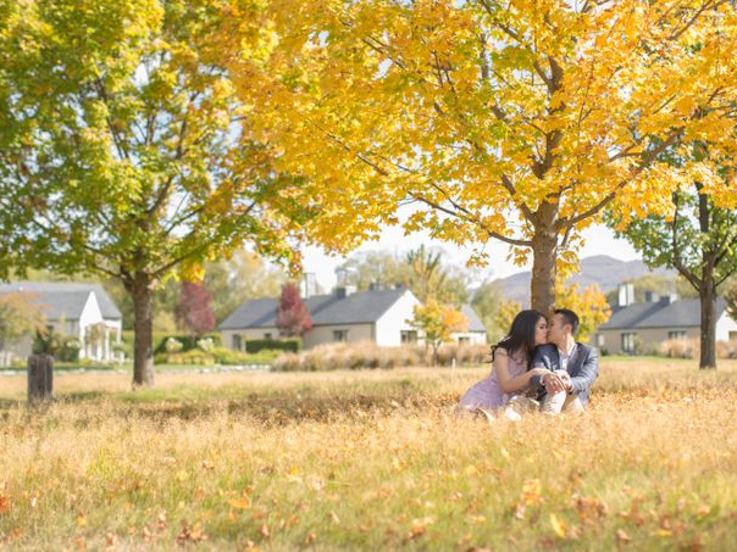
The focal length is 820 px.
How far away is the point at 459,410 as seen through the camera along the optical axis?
868cm

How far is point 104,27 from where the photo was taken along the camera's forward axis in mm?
15712

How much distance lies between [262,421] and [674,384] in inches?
289

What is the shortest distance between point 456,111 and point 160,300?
69.1 meters

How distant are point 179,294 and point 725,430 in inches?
2696

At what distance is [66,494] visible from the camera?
6.02 m

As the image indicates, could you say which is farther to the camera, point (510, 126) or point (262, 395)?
point (262, 395)

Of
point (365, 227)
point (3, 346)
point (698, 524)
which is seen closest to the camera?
point (698, 524)

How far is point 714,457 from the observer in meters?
5.72

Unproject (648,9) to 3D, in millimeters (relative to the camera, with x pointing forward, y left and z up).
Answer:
(9921, -3375, 3221)

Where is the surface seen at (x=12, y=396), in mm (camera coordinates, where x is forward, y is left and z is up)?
(18449, 8001, -2717)

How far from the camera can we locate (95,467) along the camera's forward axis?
683 cm

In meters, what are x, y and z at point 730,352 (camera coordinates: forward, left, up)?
(43.37, -19.05, -4.05)

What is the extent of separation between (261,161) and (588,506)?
42.7 feet

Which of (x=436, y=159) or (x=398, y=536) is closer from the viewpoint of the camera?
(x=398, y=536)

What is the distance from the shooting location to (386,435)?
752 centimetres

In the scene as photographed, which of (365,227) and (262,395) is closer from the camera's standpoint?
(365,227)

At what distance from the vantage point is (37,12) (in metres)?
16.2

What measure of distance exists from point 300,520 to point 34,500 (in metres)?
2.08

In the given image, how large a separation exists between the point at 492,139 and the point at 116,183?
8.04m

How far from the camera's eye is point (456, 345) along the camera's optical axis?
115 feet

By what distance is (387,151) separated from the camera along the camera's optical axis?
37.1ft

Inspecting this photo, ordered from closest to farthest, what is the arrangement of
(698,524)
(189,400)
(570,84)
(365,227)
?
(698,524) < (570,84) < (365,227) < (189,400)
